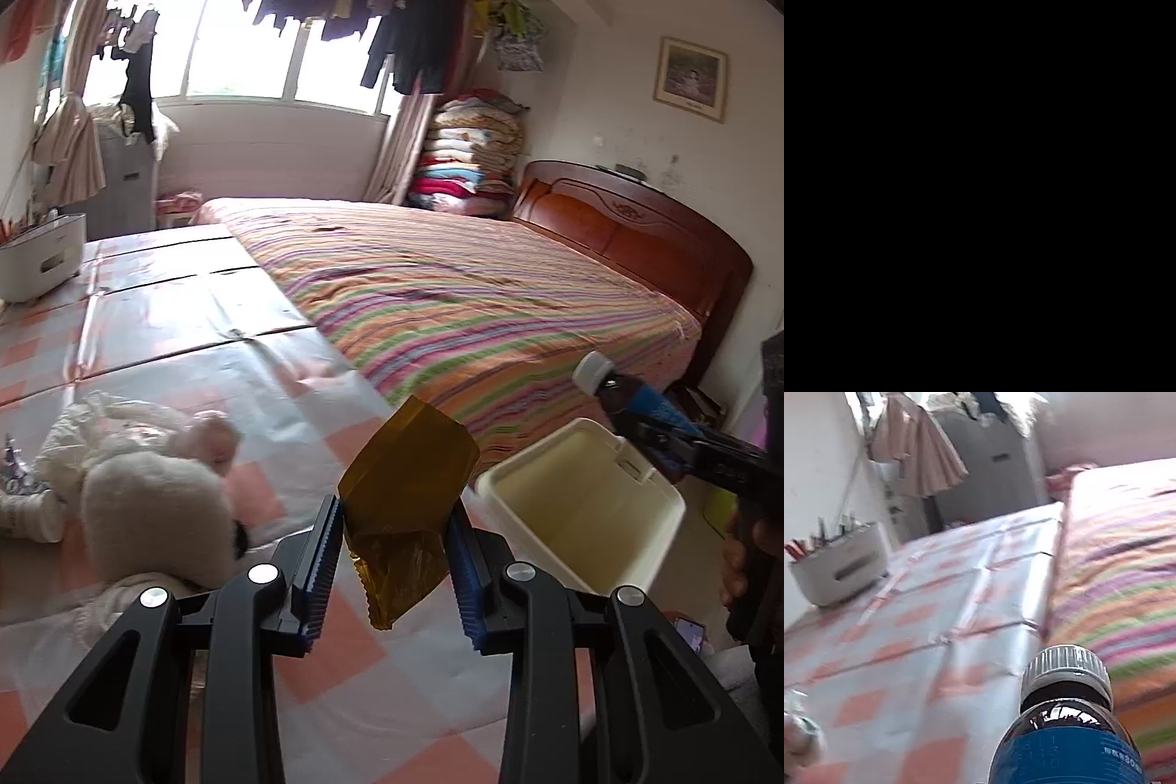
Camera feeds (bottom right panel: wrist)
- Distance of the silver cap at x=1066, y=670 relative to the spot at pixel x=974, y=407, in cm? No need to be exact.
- 202 cm
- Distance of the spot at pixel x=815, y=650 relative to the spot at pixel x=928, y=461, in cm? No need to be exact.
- 140 cm
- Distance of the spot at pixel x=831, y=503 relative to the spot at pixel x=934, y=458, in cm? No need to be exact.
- 58 cm
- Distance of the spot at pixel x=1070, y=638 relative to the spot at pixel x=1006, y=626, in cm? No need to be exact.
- 9 cm
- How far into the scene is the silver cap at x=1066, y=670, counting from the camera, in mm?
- About 129 mm from the camera.
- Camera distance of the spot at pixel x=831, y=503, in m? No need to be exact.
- It's about 1.49 m away.
